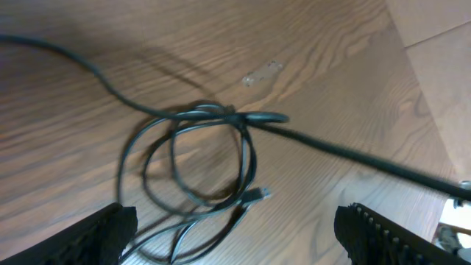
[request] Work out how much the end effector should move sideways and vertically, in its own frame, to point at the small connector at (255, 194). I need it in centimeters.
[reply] right by 2.3 centimeters, down by 12.4 centimeters
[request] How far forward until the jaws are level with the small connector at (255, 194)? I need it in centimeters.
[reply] 15.9 centimeters
